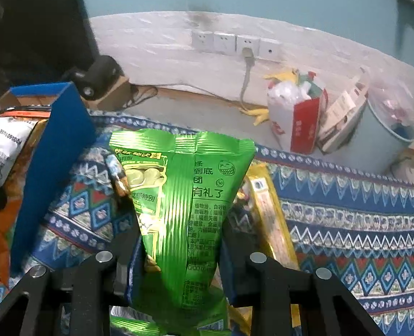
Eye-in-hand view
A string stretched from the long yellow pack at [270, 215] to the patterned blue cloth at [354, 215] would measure 146 mm.
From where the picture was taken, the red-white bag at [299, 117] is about 634 mm away.
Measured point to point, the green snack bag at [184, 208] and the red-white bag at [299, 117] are 639 mm apart.
